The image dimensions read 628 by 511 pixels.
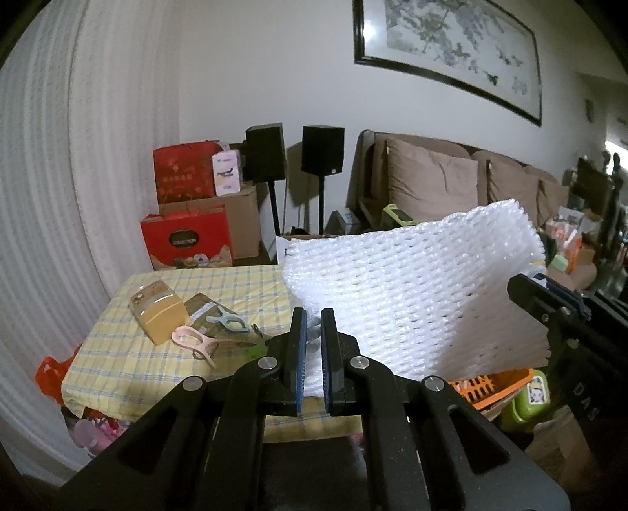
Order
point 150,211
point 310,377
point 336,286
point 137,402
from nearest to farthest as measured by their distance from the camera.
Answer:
point 310,377
point 336,286
point 137,402
point 150,211

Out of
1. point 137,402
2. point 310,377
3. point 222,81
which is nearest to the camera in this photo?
point 310,377

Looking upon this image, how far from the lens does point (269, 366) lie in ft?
0.242

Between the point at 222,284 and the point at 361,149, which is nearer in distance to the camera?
the point at 222,284

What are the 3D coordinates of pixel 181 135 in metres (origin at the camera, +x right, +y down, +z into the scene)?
(-0.650, -0.582, 0.976)

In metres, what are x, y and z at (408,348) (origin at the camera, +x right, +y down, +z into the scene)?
(0.059, 0.058, 0.131)

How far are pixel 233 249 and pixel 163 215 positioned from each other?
0.308 m

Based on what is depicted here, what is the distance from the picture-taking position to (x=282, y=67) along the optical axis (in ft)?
3.021

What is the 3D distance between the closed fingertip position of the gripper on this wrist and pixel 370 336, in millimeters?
38

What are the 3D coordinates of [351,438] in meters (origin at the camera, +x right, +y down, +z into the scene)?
(0.050, 0.236, 0.238)

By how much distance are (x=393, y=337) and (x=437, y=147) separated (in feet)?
4.059

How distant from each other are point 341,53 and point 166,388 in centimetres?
141.7

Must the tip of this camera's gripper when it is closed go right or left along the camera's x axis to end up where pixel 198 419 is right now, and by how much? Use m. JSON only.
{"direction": "left", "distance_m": 0.031}

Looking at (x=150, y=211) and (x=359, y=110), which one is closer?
(x=150, y=211)

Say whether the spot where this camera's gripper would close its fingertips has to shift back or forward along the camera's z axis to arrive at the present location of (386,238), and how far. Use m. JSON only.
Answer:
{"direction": "forward", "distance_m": 0.035}

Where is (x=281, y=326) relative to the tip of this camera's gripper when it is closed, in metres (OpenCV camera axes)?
(-0.053, 0.094, 0.279)

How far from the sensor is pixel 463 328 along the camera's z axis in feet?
0.428

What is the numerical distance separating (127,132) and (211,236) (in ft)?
1.529

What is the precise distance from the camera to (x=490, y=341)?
12.6 centimetres

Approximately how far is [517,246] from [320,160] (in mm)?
991

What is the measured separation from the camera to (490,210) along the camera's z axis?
144 millimetres

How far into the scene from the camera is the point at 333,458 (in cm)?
21.5

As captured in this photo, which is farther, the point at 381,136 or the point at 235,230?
the point at 381,136

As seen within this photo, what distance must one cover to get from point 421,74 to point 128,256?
1583 millimetres

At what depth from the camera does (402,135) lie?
1047mm

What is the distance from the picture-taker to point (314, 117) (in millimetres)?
1074

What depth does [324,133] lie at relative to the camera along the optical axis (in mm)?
949
